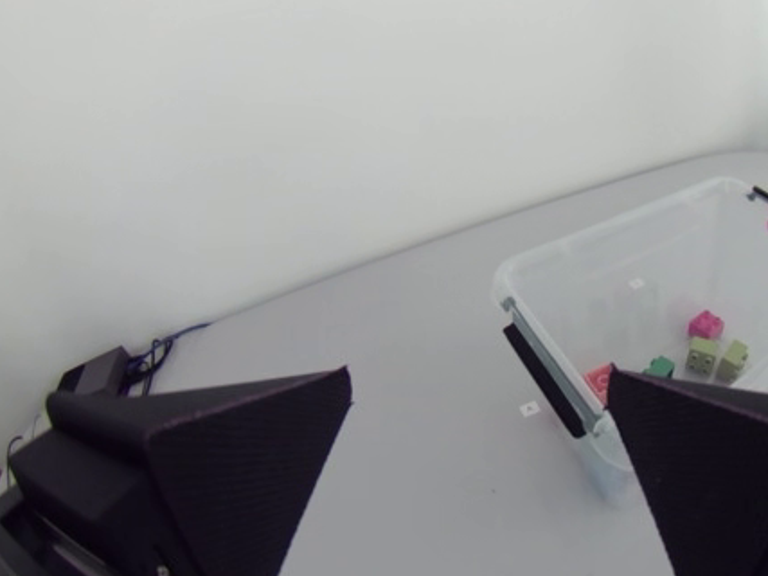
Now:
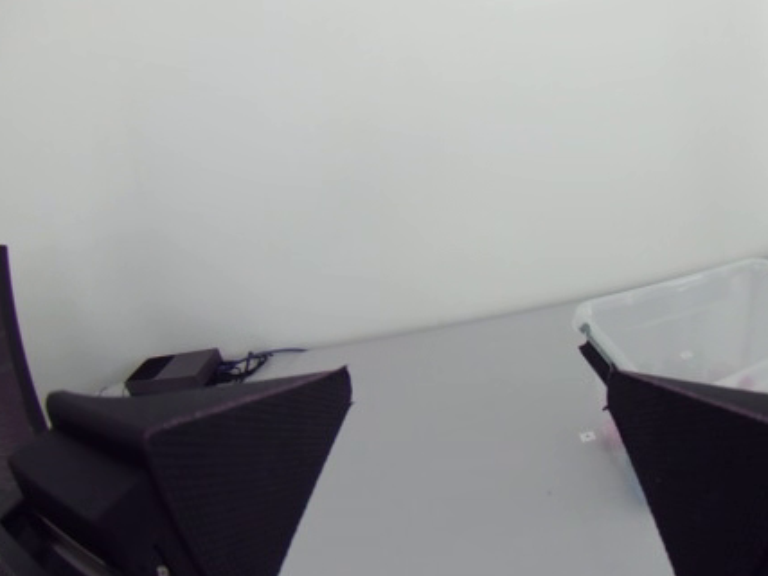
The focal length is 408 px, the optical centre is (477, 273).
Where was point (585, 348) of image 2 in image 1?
[510, 331]
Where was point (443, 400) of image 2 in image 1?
[356, 373]
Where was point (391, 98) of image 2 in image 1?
[246, 17]
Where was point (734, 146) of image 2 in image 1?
[674, 33]
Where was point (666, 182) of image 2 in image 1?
[594, 75]
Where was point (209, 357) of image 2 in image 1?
[116, 357]
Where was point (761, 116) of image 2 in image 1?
[704, 0]
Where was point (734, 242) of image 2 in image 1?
[676, 138]
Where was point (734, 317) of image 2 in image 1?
[697, 249]
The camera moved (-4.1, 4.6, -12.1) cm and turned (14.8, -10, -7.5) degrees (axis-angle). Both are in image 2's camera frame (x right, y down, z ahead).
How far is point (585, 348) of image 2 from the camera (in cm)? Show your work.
Match in image 1: (510, 331)
Lens distortion: small
With the camera's turn undone = (510, 331) rotated by (-14.8, 10, 7.5) degrees = (573, 458)
Disparity in y = 458 - 348 = 110 px
Pixels from centre = 458 - 273 = 185 px
Depth = (focal length * move down - pixels from centre * move ahead) / disparity = (408 * 4.6 - 185 * (-12.1)) / 110 = (1876.8 - (-2238.5)) / 110 = 4115.3 / 110 = 37.4 cm
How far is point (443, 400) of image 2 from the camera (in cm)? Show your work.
Match in image 1: (356, 373)
Lens distortion: small
With the camera's turn undone = (356, 373) rotated by (-14.8, 10, 7.5) degrees = (403, 474)
Disparity in y = 474 - 400 = 74 px
Pixels from centre = 474 - 273 = 201 px
Depth = (focal length * move down - pixels from centre * move ahead) / disparity = (408 * 4.6 - 201 * (-12.1)) / 74 = (1876.8 - (-2432.1)) / 74 = 4308.9 / 74 = 58.2 cm
